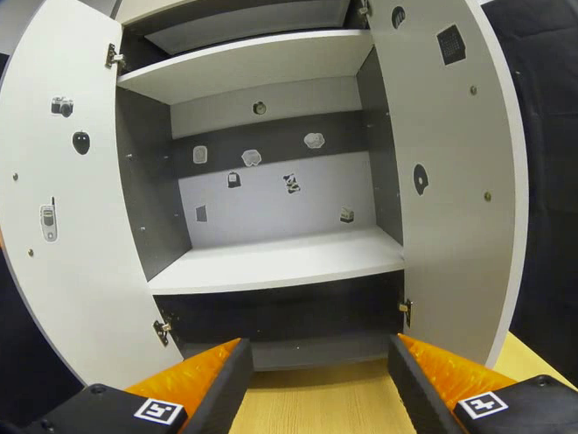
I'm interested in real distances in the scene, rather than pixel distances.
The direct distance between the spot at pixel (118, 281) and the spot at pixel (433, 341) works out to 0.479 m.
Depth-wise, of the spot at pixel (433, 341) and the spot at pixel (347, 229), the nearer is the spot at pixel (433, 341).
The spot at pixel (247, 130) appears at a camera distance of 0.639 m.
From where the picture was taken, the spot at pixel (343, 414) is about 0.401 m away.
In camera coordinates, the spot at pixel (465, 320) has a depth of 0.218 m.
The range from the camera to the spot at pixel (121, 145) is 0.435 m.
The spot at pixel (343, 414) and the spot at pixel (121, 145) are 0.706 m apart.
